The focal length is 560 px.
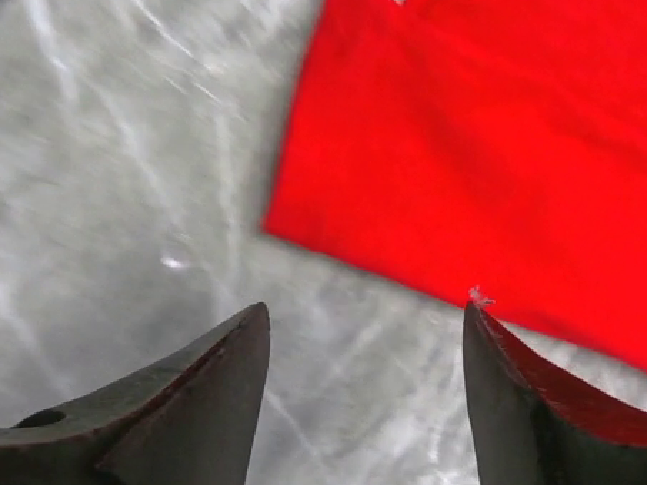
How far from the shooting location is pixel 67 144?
157 mm

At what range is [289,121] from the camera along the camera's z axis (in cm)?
16.6

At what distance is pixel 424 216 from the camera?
17.9cm

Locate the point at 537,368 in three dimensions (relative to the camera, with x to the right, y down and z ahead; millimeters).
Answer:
(38, 23, 96)

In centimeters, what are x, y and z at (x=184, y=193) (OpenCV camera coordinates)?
(-3.9, -1.4, 16.6)

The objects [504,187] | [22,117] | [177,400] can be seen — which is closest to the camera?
[177,400]

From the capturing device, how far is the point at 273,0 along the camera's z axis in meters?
0.159

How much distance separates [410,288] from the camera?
189 mm

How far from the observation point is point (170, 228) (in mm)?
167

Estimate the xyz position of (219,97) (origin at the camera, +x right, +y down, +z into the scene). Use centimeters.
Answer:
(-2.9, -4.1, 16.2)

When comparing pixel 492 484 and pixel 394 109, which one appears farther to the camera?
pixel 394 109

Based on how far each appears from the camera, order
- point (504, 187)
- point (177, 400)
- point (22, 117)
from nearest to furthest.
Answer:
point (177, 400), point (22, 117), point (504, 187)

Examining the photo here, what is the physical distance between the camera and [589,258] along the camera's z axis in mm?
199

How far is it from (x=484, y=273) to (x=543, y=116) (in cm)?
5.6

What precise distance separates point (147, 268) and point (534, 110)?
13.2 cm

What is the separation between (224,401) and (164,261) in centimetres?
6.8

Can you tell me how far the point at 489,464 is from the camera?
0.347ft

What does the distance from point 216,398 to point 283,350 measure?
77 mm

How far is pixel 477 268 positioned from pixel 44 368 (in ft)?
0.446

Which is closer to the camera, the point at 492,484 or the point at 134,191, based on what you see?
the point at 492,484

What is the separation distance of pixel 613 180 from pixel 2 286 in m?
0.197

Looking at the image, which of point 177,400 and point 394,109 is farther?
point 394,109

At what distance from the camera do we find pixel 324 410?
0.629 feet
